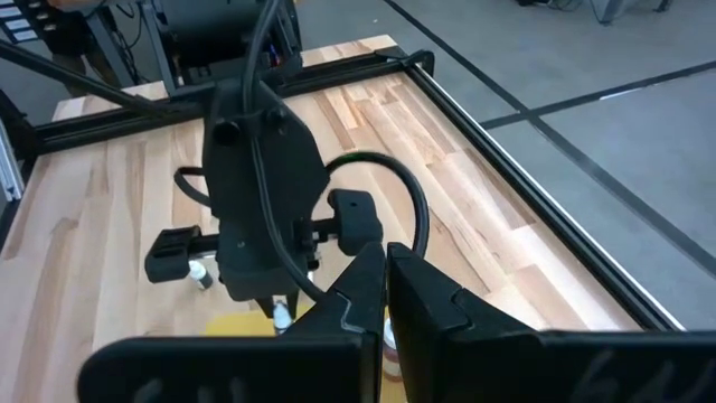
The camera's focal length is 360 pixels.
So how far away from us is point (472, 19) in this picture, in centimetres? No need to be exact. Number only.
298
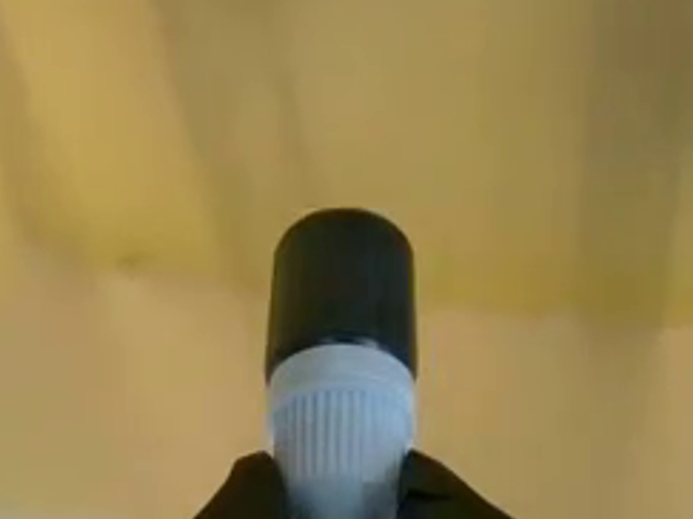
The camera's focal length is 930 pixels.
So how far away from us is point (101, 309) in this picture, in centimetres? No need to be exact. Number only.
23
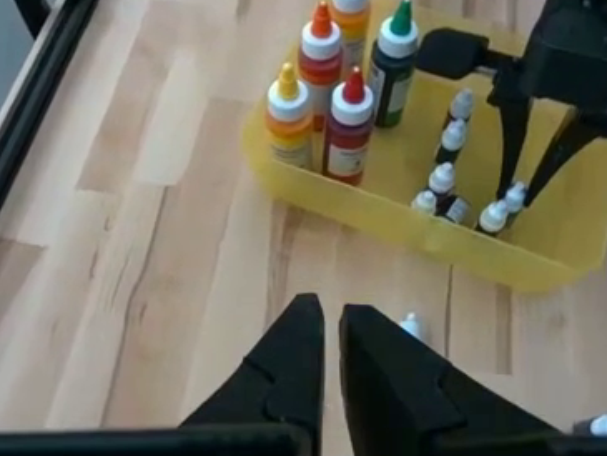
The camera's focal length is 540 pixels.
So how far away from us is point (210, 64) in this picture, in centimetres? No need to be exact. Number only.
50
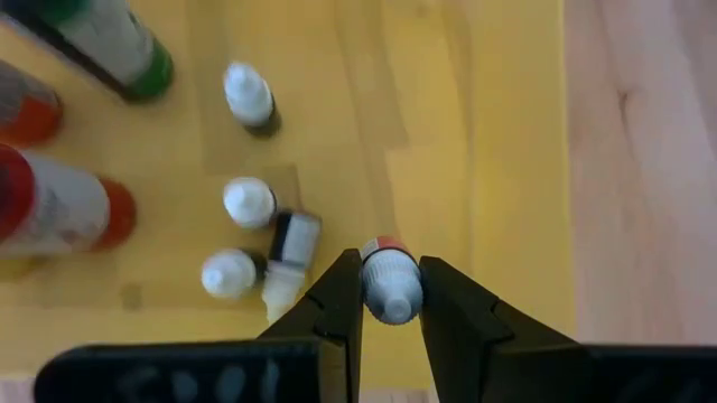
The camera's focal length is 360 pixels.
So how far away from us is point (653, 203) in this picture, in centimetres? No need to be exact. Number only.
19
